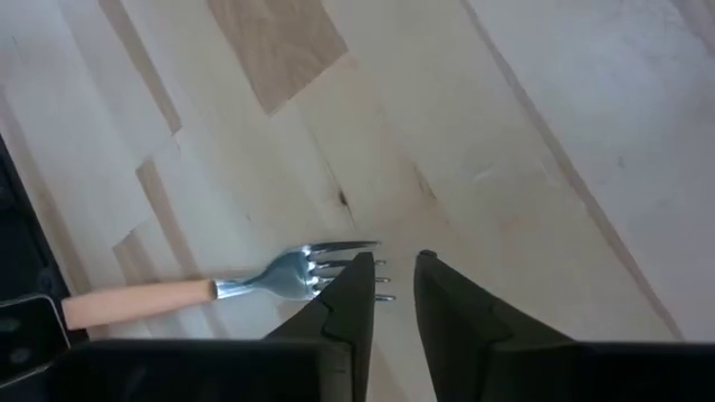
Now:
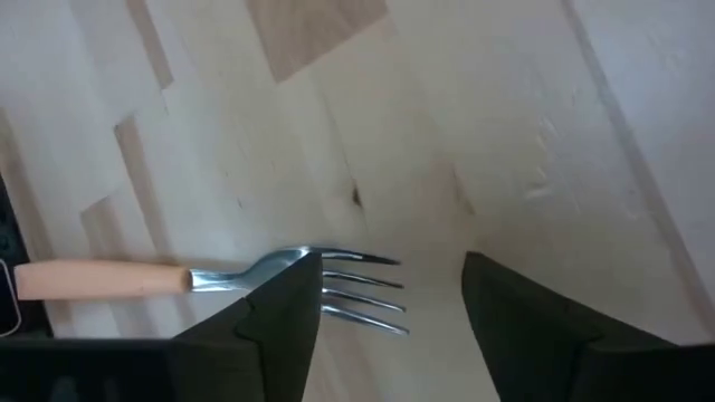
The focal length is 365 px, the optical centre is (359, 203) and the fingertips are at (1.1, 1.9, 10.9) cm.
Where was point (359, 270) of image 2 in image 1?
[352, 254]
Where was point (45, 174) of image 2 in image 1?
[79, 219]
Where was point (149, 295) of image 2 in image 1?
[180, 308]
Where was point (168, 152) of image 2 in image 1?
[183, 185]
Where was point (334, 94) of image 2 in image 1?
[315, 120]
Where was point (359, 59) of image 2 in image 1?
[330, 91]
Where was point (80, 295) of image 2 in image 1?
[122, 313]
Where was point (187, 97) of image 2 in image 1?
[195, 138]
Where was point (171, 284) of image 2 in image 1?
[199, 295]
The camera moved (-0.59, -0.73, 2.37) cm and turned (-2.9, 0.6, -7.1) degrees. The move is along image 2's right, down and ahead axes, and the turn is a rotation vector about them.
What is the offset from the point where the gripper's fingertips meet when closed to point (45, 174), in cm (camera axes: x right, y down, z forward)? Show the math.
Same point in image 1: (79, 219)
Lens distortion: small
Corrected for the turn = (79, 219) rotated by (2.9, -0.6, 7.1) degrees = (74, 165)
Disparity in x = 74 - 45 = 29 px
Pixels from centre = 74 - 359 = -285 px
Depth = (focal length * move right - pixels from centre * move ahead) / disparity = (365 * (-0.59) - (-285) * 2.37) / 29 = (-215.35 - (-675.45)) / 29 = 460.1 / 29 = 15.9 cm
Right of the camera ≈ -13.9 cm
Down from the camera ≈ -1.3 cm
Offset = (right, down, depth) - fingertips = (-13.9, -1.3, 15.9) - (1.1, 1.9, 10.9) = (-15.0, -3.2, 5.0) cm
If I closed now, would that point be between the fingertips? no
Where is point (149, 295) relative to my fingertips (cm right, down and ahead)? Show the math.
Same point in image 1: (180, 308)
Lens distortion: small
Corrected for the turn = (180, 308) rotated by (2.9, -0.6, 7.1) degrees = (167, 266)
Disparity in y = 266 - 295 = -29 px
Pixels from centre = 266 - 203 = 63 px
Depth = (focal length * move down - pixels from centre * move ahead) / disparity = (365 * (-0.73) - 63 * 2.37) / (-29) = (-266.45 - 149.31) / (-29) = -415.76 / (-29) = 14.3 cm
Right of the camera = (x - centre x) * depth / focal length = (149 - 359) * 14.3 / 365 = -8.2 cm
Down from the camera = (y - centre y) * depth / focal length = (295 - 203) * 14.3 / 365 = 3.6 cm
Offset = (right, down, depth) - fingertips = (-8.2, 3.6, 14.3) - (1.1, 1.9, 10.9) = (-9.3, 1.7, 3.4) cm
If I closed now, would that point be between the fingertips? no
